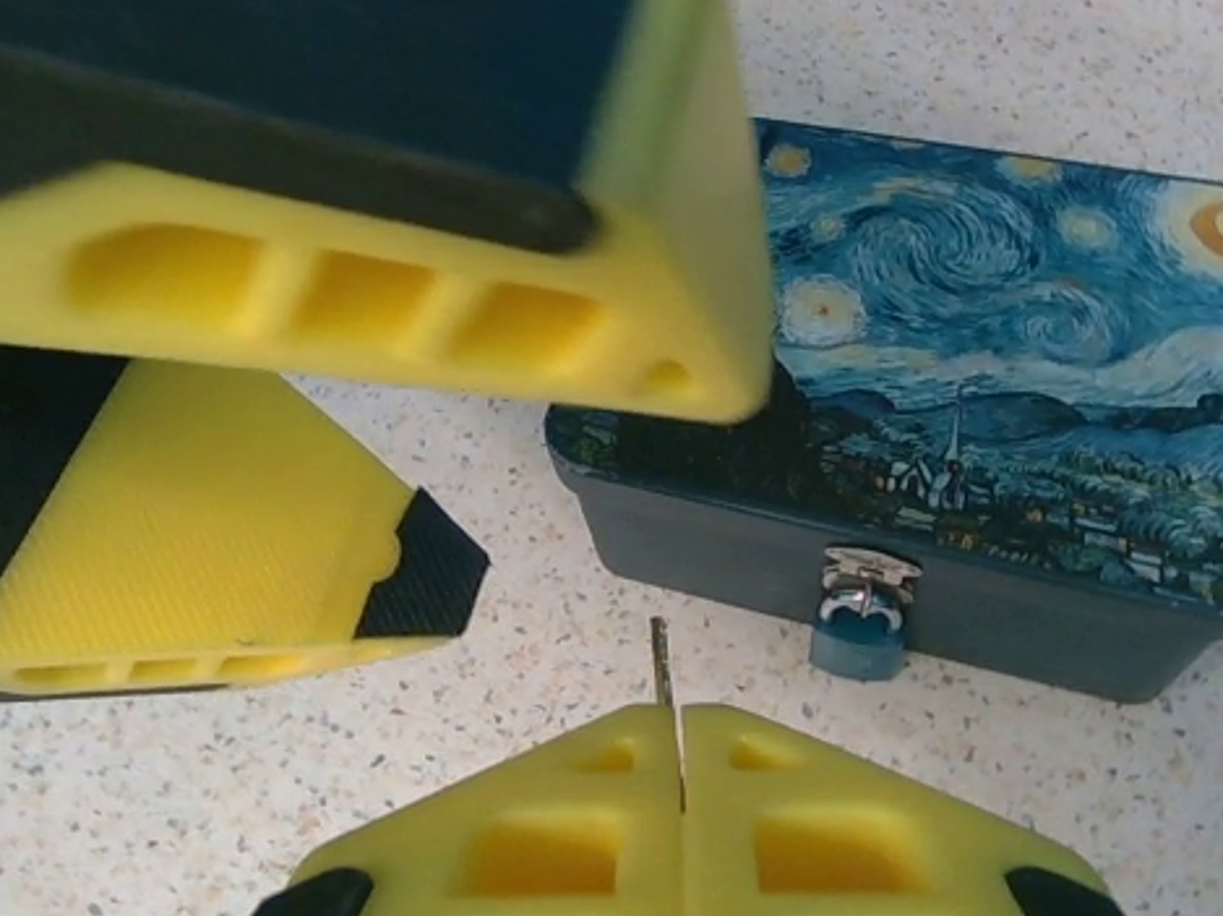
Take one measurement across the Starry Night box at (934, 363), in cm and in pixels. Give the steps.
Physical span ≈ 13.7 cm
Opposite edges: (894, 629), (967, 149)
Span in pixels = √((967 - 894)² + (629 - 149)²) = 486 px
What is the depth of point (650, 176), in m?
0.062
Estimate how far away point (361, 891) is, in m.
0.062
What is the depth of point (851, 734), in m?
0.283
